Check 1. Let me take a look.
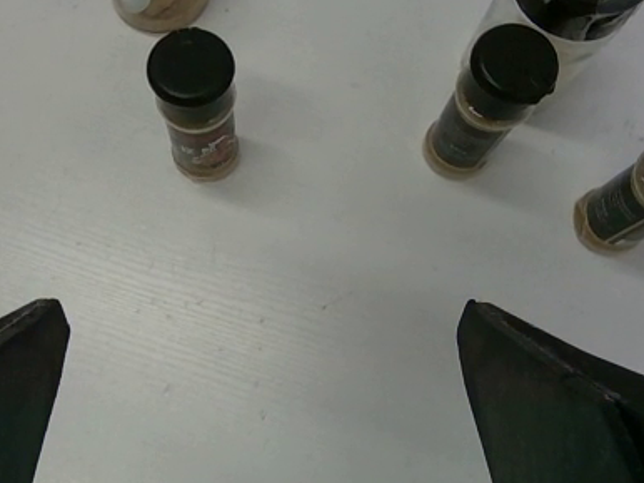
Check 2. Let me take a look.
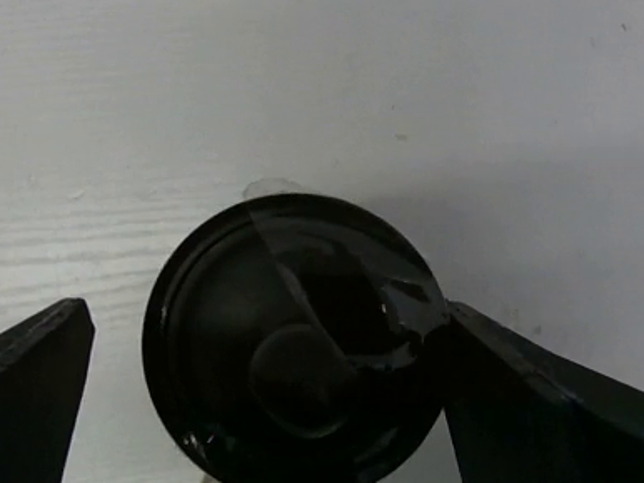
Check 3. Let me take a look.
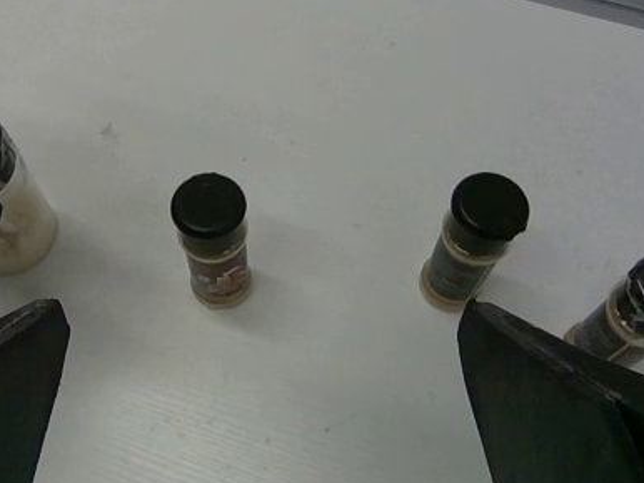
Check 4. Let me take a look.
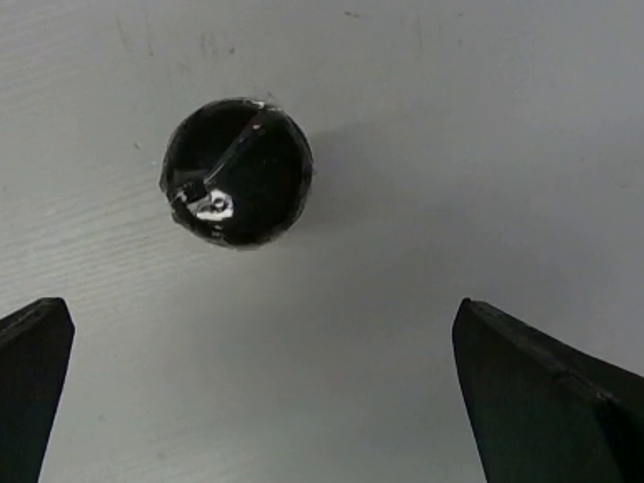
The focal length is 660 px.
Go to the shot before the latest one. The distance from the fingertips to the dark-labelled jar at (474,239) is 22.9 centimeters.
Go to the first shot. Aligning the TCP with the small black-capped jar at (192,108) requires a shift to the left.
